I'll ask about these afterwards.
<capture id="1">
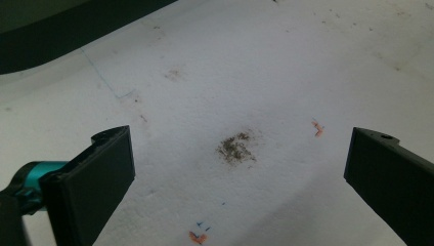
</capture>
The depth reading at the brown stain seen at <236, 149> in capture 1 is 14 cm.
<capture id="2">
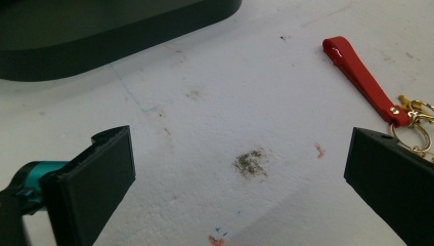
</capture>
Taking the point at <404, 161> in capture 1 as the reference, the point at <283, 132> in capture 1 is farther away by 8 cm.
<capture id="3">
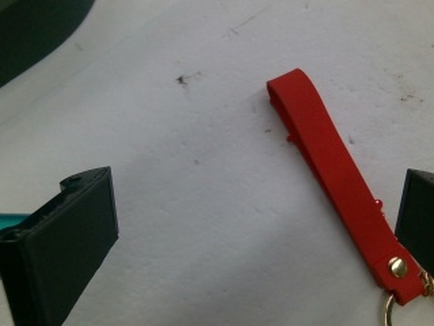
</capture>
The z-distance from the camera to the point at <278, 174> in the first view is 13 cm.
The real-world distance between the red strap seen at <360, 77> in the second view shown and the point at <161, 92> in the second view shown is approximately 18 cm.
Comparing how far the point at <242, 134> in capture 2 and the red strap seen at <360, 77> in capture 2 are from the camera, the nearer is the point at <242, 134> in capture 2.
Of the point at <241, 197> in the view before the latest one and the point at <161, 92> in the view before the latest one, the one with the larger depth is the point at <161, 92> in the view before the latest one.
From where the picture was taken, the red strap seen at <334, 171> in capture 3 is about 13 cm away.
